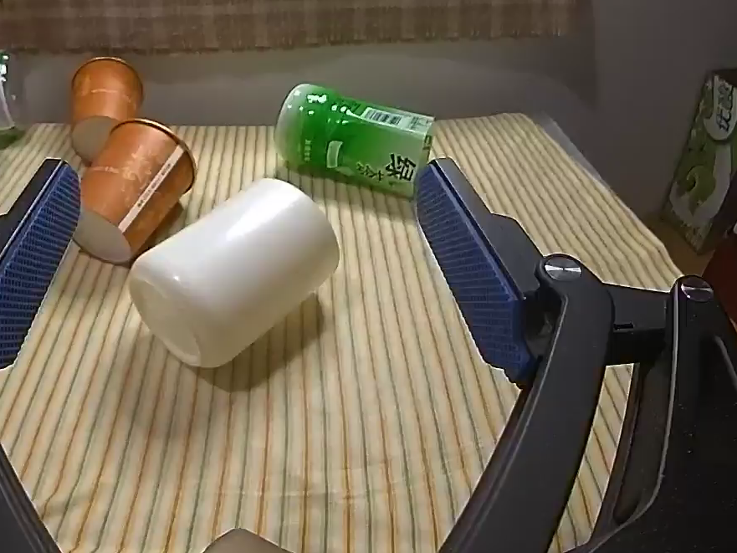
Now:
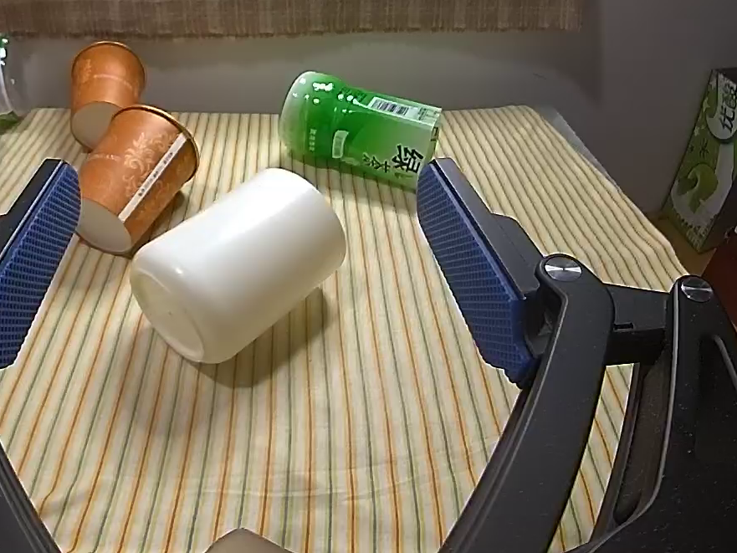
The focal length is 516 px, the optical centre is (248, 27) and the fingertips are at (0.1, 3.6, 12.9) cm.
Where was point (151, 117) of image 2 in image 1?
[149, 130]
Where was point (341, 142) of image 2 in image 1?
[335, 152]
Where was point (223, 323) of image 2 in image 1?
[220, 328]
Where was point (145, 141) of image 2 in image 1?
[143, 154]
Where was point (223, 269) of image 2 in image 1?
[220, 275]
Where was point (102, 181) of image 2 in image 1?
[102, 192]
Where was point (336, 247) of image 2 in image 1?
[330, 254]
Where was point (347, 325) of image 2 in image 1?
[342, 330]
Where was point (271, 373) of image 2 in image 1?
[268, 377]
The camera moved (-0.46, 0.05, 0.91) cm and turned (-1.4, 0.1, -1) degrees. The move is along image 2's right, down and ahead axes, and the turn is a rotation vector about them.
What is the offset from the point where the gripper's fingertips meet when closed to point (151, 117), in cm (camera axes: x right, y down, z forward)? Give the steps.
In image 1: (149, 130)
Lens distortion: small
Without the rotation = (149, 130) rotated by (1.4, -0.1, 1) degrees = (147, 115)
Disparity in x = 147 - 151 = -4 px, too small to triangulate
Depth by eye: about 34.0 cm
Right of the camera: about -6.5 cm
Down from the camera: about 6.1 cm
From the fingertips = (right, down, depth) - fingertips = (-6.5, 6.1, 34.0) - (0.1, 3.6, 12.9) = (-6.6, 2.5, 21.1) cm
Would the fingertips close on that exact spot? no
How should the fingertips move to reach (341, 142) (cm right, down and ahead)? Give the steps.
In image 1: (335, 152)
Lens distortion: small
Without the rotation = (335, 152) rotated by (1.4, -0.1, 1) degrees = (332, 140)
Disparity in x = 332 - 341 = -9 px, too small to triangulate
Depth by eye: about 36.7 cm
Right of the camera: about 6.8 cm
Down from the camera: about 8.5 cm
From the fingertips = (right, down, depth) - fingertips = (6.8, 8.5, 36.7) - (0.1, 3.6, 12.9) = (6.7, 4.9, 23.8) cm
Would the fingertips close on that exact spot? no
